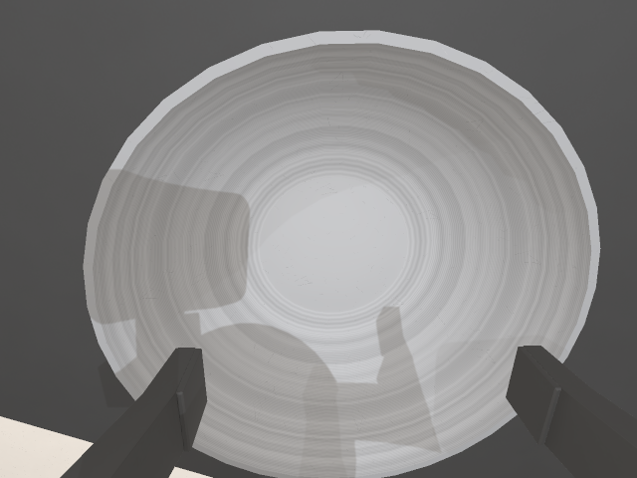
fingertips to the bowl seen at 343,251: 8.5 cm
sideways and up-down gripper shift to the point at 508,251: right by 7.1 cm; up by 1.4 cm
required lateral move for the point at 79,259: left
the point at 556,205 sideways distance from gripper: right by 7.3 cm
